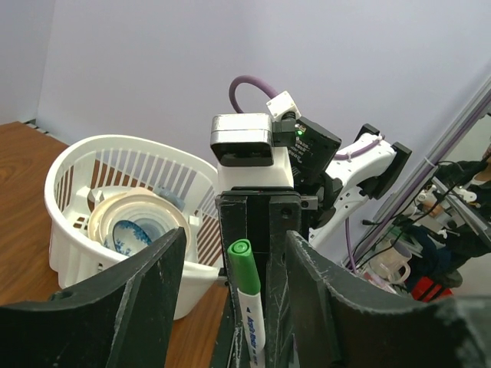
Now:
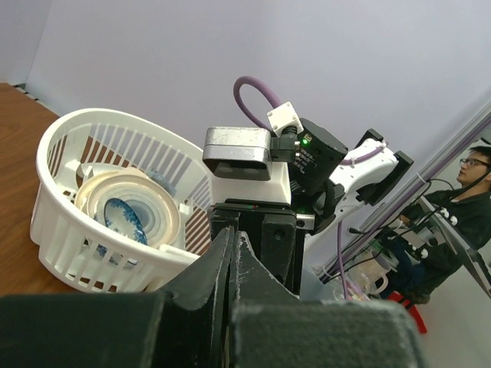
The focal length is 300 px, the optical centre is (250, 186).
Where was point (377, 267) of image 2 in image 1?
[397, 255]
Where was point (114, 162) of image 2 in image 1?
[123, 184]
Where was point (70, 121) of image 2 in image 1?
[76, 151]
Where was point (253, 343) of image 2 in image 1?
on the gripper
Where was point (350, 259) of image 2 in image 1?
[369, 250]
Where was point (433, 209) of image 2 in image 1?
[447, 190]
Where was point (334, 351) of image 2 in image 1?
on the gripper
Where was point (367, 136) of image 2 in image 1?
[363, 131]
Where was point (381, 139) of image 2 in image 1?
[377, 133]
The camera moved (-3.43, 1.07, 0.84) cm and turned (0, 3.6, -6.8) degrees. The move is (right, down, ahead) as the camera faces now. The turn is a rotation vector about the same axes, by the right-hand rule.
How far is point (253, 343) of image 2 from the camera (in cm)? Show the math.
Match in image 1: it moves with the camera, so can't triangulate
Depth ~ 3.0 cm
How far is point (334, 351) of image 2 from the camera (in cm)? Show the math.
Match in image 1: it moves with the camera, so can't triangulate
Depth ~ 3.0 cm
